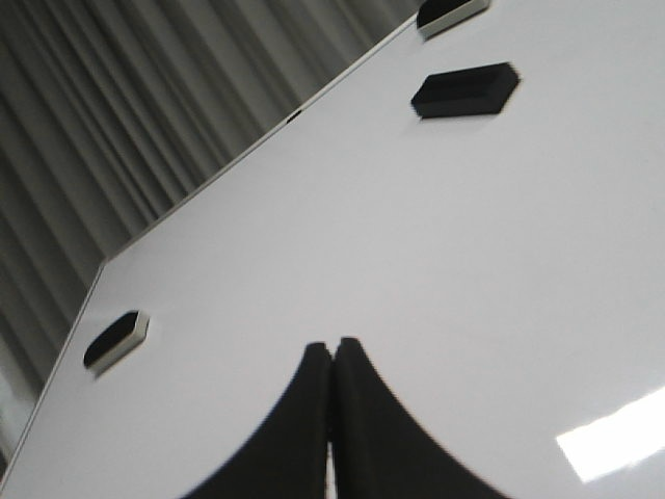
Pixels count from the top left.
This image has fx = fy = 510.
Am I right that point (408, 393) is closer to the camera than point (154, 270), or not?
Yes.
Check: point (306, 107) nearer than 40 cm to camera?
No.
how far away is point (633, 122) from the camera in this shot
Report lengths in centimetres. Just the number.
40.7
